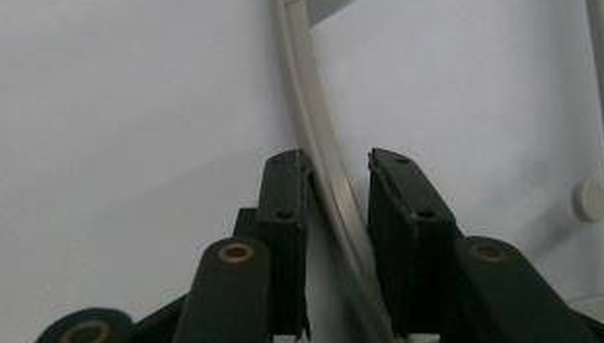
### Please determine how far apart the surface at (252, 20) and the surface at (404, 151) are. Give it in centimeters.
Approx. 6.0 centimeters

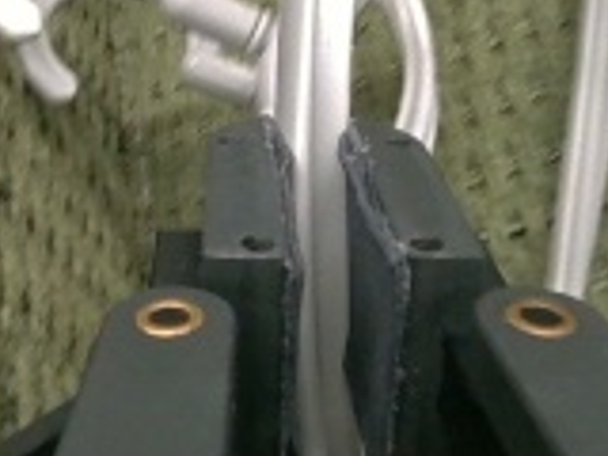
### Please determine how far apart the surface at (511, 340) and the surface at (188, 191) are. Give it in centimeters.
Approx. 23.8 centimeters

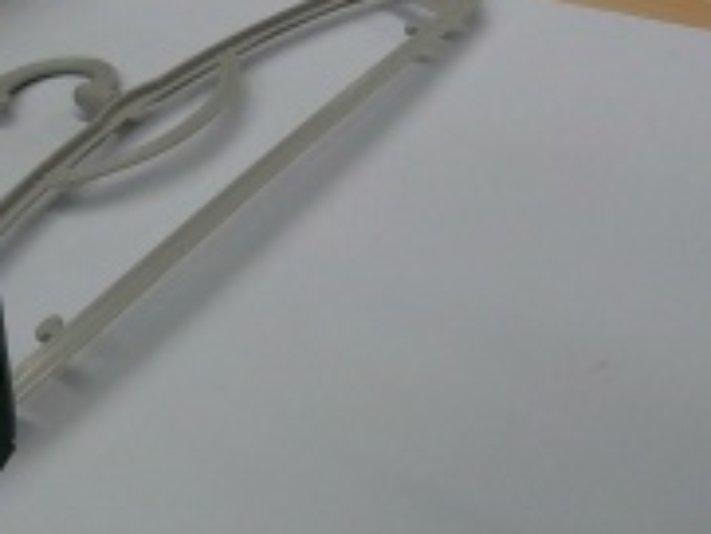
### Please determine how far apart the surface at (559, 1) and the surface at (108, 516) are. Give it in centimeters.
Approx. 34.4 centimeters

